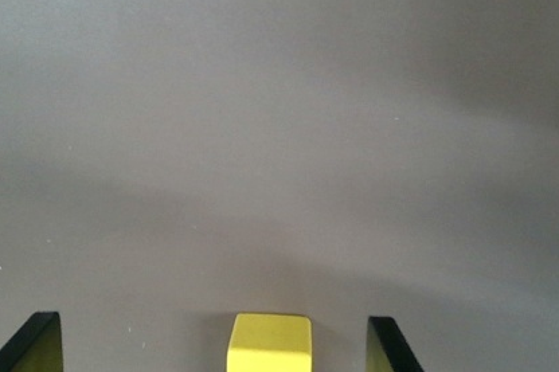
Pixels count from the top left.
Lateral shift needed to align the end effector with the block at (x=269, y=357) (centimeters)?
Right by 2 centimeters.
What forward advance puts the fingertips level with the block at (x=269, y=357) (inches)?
5 inches.
